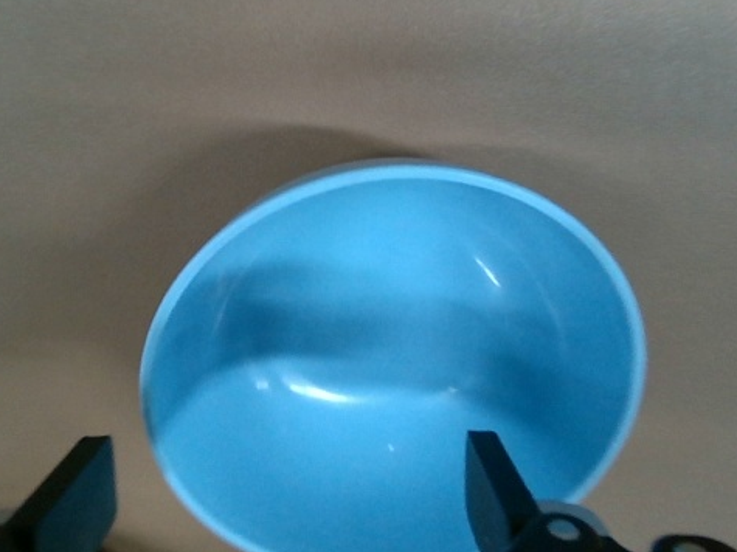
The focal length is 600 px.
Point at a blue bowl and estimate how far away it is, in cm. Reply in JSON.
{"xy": [390, 309], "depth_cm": 20.2}
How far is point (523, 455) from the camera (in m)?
0.193
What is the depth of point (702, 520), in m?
0.258
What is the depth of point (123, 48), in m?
0.175
